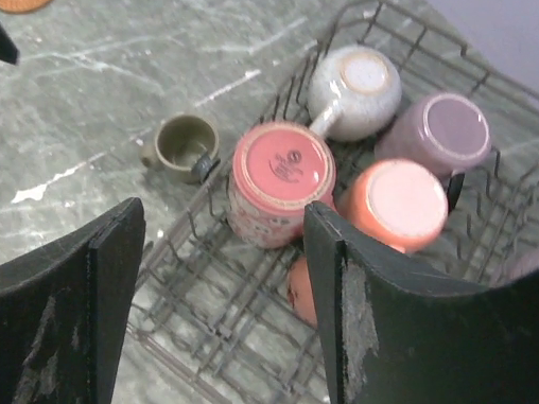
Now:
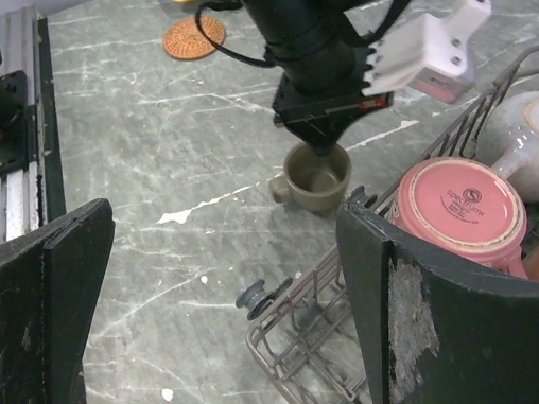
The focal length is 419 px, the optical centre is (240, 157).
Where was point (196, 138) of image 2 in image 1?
[42, 105]
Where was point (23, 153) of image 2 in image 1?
out of view
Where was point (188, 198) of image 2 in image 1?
[41, 172]
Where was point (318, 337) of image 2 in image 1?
[183, 287]
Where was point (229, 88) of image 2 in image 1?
[72, 45]
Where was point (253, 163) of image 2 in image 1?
[105, 128]
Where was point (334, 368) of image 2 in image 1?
[198, 310]
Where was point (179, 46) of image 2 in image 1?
out of view
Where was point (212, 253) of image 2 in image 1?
[74, 226]
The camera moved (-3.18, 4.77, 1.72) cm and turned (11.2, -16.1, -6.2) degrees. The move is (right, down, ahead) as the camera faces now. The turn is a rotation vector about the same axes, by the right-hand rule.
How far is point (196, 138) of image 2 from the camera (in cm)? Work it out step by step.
Match in image 1: (42, 105)
Lens distortion: small
With the camera's turn undone = (42, 105) rotated by (-11.2, 16.1, 6.2) degrees = (175, 175)
Disparity in y = 175 - 138 = 37 px
Pixels from centre = 175 - 157 = 18 px
Depth = (focal length × move down - pixels from centre × move ahead) / disparity = (419 × 4.77 - 18 × 1.72) / 37 = (1998.63 - 30.96) / 37 = 1967.67 / 37 = 53.2 cm
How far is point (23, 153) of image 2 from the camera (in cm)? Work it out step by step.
Match in image 1: out of view, so can't triangulate
Estimated depth ≈ 55.4 cm
